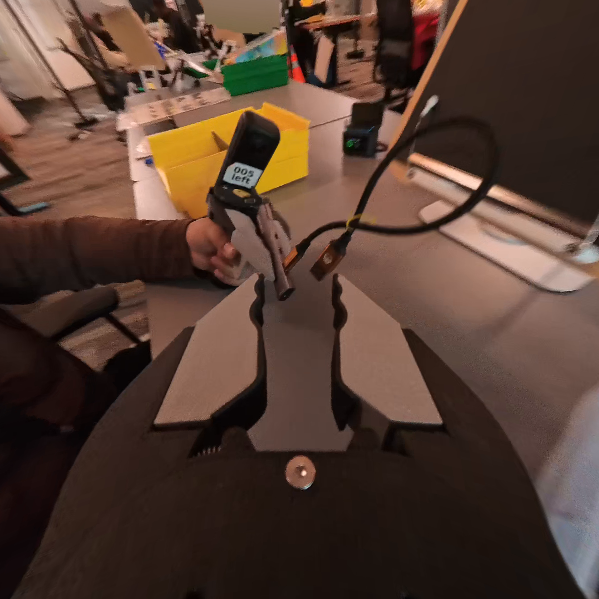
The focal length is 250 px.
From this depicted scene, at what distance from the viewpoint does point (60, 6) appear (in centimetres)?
390.3

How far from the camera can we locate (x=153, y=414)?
0.06 meters

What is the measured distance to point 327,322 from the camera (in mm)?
313

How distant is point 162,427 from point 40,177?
14.107 ft

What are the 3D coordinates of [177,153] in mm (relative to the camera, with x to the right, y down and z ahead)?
(-275, -329, 569)

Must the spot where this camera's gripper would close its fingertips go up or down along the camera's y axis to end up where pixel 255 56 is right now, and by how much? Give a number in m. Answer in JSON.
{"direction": "up", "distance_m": 0.982}

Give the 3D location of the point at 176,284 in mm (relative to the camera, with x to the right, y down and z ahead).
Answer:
(-191, -23, 389)

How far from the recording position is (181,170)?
0.42 metres

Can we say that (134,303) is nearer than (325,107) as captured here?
No

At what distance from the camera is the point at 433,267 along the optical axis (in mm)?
348

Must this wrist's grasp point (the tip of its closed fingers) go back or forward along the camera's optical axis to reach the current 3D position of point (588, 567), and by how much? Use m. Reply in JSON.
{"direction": "back", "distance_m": 0.032}

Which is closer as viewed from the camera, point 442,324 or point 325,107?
point 442,324

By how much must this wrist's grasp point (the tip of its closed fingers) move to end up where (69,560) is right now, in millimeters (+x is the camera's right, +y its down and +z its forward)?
(-36, 56, -112)

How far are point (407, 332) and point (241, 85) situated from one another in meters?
1.39

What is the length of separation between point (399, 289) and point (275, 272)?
7.32 inches

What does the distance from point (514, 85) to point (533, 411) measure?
1.059 ft

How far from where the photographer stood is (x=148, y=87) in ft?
4.78

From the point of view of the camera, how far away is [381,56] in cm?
225.5

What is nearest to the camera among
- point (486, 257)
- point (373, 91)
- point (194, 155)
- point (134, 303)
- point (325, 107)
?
point (486, 257)

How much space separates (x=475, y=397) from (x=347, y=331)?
0.04 m

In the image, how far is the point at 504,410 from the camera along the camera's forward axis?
0.752 feet

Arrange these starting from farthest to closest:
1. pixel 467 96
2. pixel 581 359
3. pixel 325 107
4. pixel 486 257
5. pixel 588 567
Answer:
pixel 325 107, pixel 486 257, pixel 467 96, pixel 581 359, pixel 588 567

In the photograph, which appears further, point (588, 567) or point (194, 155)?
point (194, 155)

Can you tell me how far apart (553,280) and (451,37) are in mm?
318

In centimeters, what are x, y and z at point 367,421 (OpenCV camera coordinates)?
(1.8, 3.3, 6.7)

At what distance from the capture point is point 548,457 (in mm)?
204

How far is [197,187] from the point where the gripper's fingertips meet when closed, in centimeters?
39.7
